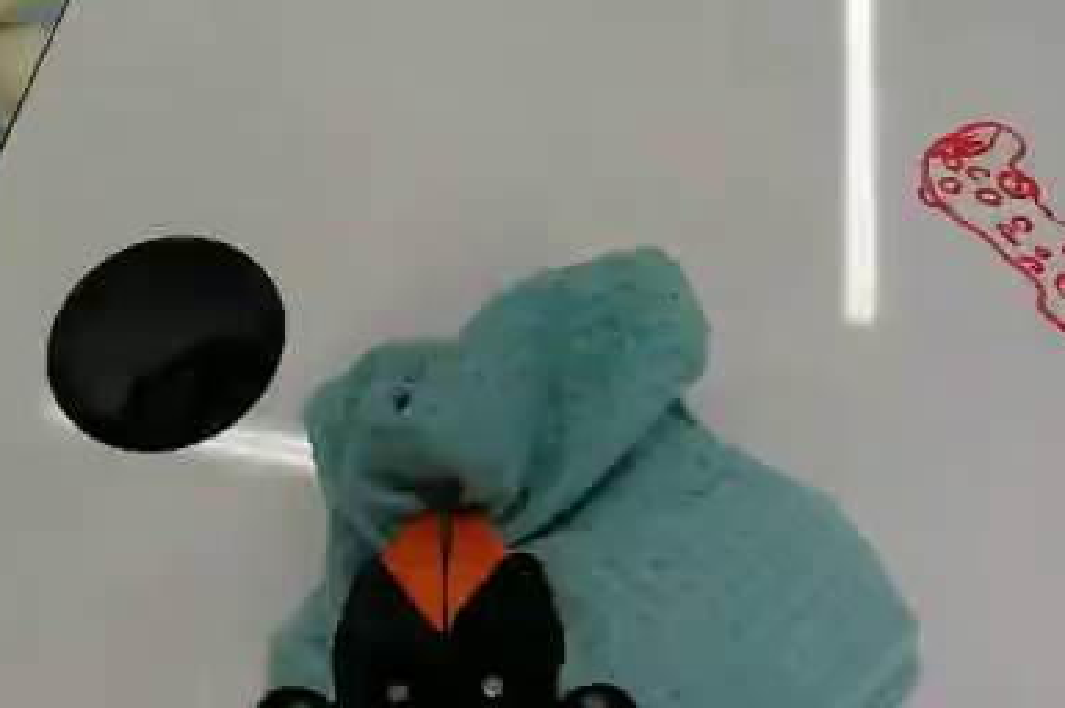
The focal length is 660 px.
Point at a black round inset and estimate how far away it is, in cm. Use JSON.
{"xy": [167, 344], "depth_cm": 24.8}
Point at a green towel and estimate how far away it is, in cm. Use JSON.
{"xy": [720, 590], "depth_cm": 18.5}
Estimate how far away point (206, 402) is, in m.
0.240
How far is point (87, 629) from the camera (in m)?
0.216
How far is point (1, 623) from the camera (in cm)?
21.7
